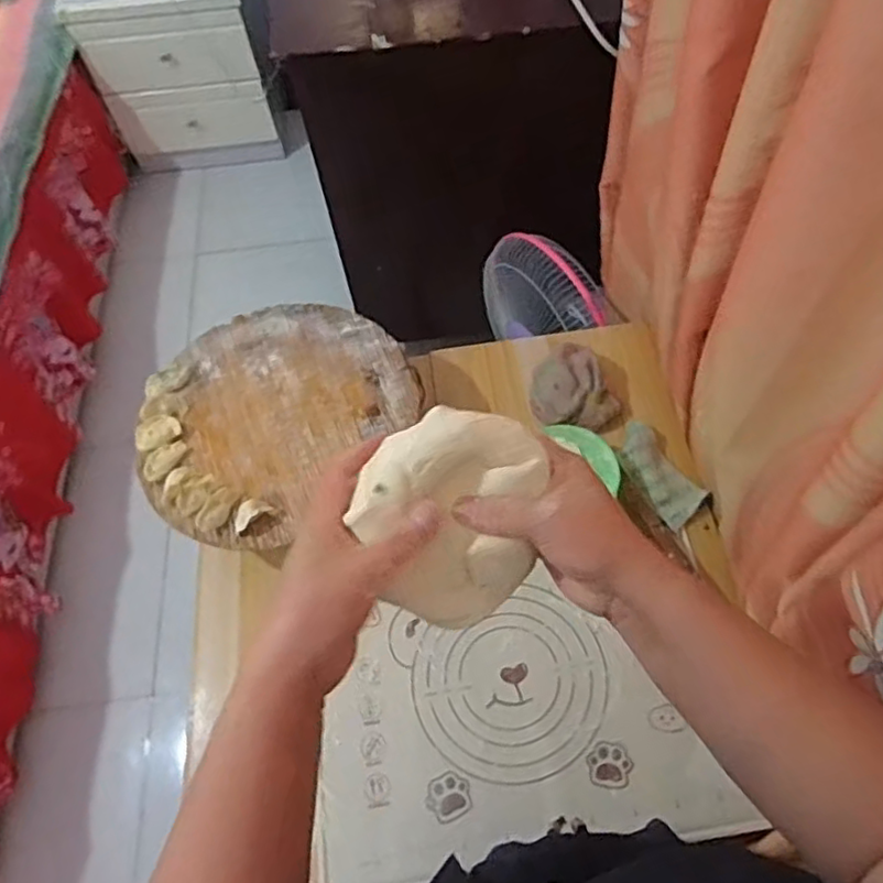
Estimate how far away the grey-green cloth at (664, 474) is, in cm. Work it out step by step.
Opposite edges: (624, 427), (697, 512)
True span ≈ 15.5 cm
Apparent span = √((697 − 624)² + (512 − 427)²) = 112 px
Focal length ≈ 700 px
Depth = focal length × true span / apparent span = 700 × 15.5 / 112 = 96.9 cm
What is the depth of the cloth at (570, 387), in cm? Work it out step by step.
Opposite edges: (528, 402), (621, 402)
True span ≈ 13.7 cm
Apparent span = 621 − 528 = 93 px
Depth = focal length × true span / apparent span = 700 × 13.7 / 93 = 103.1 cm
